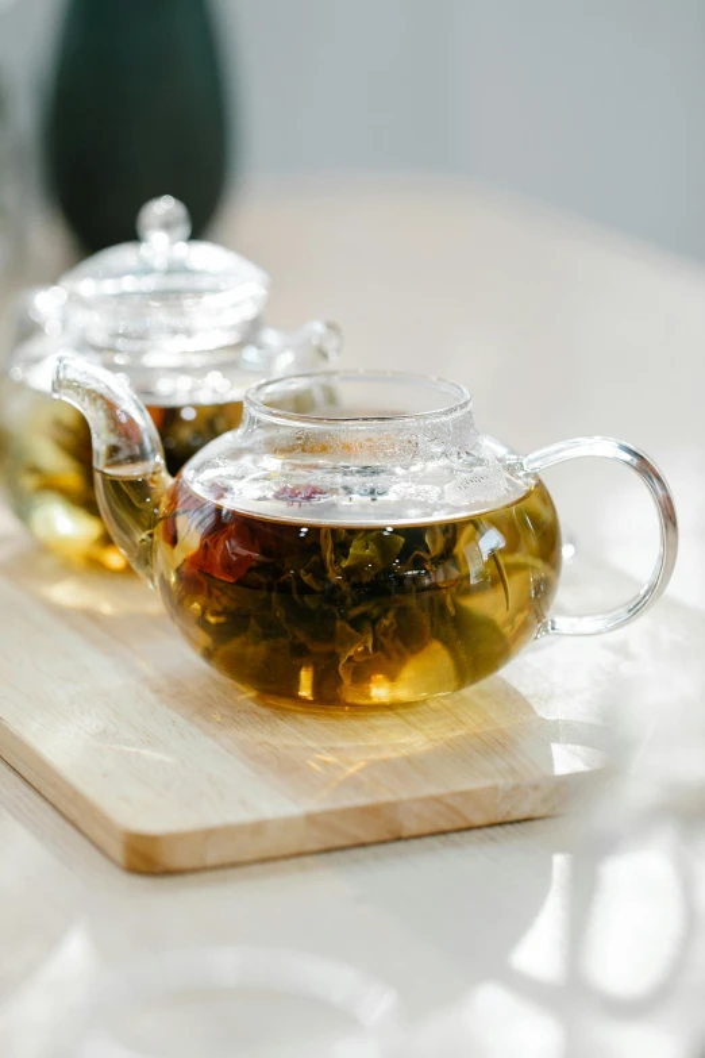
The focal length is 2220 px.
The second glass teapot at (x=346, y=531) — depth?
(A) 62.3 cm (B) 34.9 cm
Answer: (A)
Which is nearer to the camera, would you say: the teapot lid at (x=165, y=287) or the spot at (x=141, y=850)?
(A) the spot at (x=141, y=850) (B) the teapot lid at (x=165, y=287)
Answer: (A)
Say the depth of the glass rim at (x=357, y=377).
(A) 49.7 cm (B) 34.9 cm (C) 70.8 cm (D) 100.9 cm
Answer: (C)
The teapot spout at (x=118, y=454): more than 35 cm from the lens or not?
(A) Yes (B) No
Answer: (A)
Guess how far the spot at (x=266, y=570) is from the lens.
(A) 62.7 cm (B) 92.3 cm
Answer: (A)
